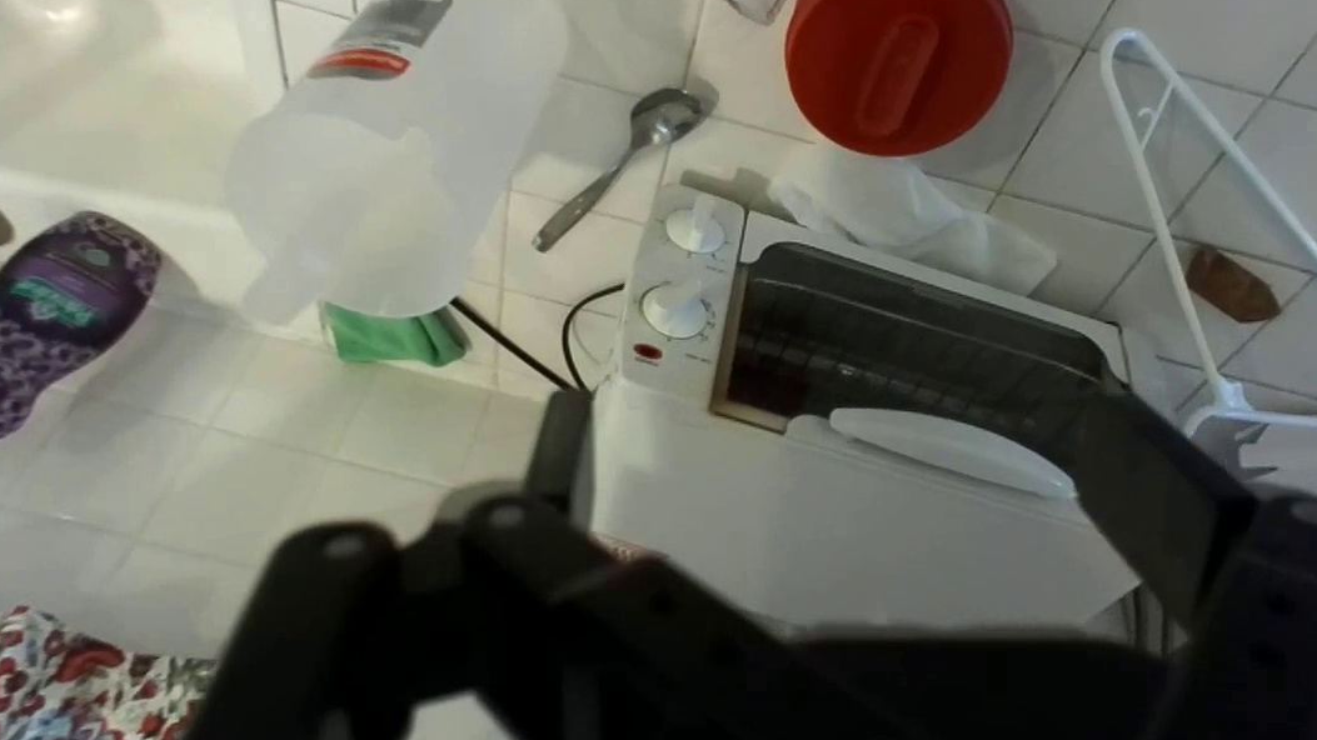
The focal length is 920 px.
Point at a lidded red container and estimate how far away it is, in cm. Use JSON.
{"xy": [898, 35], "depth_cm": 47.8}
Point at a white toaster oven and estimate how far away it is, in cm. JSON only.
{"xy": [898, 556], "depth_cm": 59.0}
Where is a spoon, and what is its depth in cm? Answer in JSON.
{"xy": [667, 119], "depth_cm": 59.9}
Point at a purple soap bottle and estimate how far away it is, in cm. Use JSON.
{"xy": [55, 301], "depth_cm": 73.6}
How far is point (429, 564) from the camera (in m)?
0.11
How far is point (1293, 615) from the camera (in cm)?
9.0
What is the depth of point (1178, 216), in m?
0.61
